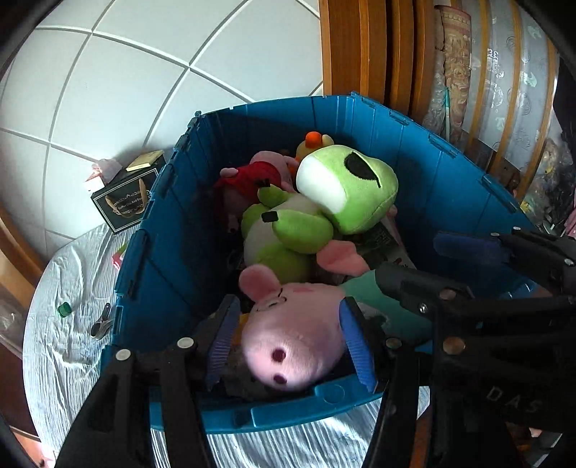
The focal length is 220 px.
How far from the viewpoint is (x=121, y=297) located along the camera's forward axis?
11.3cm

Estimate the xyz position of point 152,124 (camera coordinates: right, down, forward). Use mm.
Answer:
(-443, -391, 550)

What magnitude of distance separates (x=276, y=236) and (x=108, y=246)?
0.743 metres

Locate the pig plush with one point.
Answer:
[292,342]

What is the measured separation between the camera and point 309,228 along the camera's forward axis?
0.648 ft

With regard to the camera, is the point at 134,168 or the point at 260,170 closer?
the point at 260,170

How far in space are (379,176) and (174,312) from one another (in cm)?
23.1

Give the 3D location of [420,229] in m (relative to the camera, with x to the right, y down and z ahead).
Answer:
(0.215, -0.022, 0.311)

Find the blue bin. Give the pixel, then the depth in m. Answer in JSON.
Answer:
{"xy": [173, 223], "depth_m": 0.211}

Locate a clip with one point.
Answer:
[102, 321]

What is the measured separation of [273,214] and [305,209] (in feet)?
0.133

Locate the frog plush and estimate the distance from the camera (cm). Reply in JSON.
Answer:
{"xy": [324, 202], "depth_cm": 21.4}

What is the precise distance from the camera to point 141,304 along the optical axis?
13.1cm

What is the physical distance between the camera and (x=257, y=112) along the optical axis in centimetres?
44.8

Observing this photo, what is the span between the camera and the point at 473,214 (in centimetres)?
20.4

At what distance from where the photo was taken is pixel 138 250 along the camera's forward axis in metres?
0.145

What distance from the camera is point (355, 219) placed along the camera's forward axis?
206 mm

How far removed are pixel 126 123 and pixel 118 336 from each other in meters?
0.736

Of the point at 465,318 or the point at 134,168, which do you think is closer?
the point at 465,318

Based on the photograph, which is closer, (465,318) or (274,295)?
(465,318)

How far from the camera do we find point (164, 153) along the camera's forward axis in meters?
0.638
